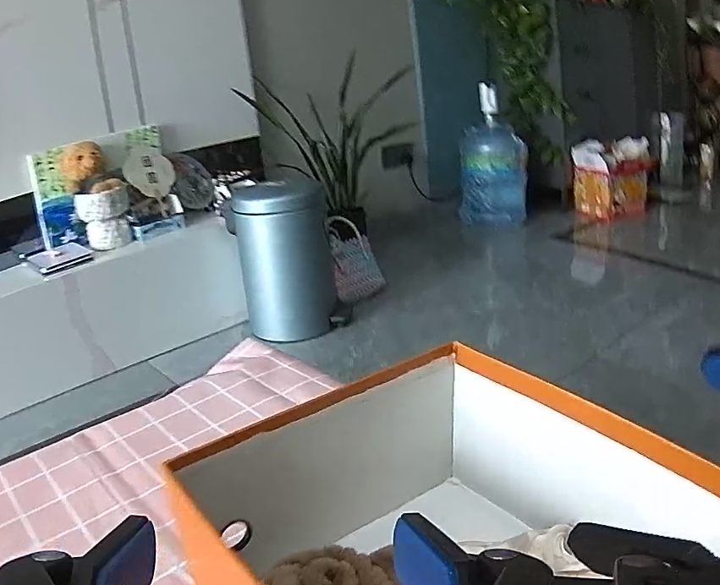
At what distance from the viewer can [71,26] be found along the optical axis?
1510 millimetres

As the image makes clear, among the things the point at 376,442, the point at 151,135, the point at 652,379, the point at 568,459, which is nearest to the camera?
the point at 568,459

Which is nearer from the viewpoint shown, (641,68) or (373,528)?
(373,528)

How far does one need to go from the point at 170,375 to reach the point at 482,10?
1940mm

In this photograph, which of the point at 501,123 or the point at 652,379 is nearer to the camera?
the point at 652,379

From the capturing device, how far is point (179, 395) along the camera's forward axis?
58.5cm

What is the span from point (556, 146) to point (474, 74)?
45.9cm

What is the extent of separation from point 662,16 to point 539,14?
1.850 metres

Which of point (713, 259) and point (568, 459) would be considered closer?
point (568, 459)

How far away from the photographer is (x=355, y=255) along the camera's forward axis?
1.845m

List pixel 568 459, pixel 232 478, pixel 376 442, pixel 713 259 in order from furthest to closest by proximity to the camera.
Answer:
pixel 713 259, pixel 376 442, pixel 568 459, pixel 232 478

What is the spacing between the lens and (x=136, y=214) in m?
1.634

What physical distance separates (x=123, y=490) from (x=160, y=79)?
1549 millimetres

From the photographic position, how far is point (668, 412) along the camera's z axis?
4.141ft

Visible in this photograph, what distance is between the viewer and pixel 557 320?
1702 mm

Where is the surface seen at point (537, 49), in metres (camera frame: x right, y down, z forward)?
(0.759, -1.025, 2.438)

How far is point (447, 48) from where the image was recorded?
2.417 metres

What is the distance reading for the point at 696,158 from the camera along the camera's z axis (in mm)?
3463

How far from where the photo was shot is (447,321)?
1.740 meters

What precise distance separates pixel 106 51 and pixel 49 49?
166 millimetres

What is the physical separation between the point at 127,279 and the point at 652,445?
56.52 inches

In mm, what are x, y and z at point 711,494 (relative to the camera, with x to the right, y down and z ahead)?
(184, 95, 276)

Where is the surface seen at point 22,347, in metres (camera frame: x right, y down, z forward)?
(-0.811, 0.116, 1.365)
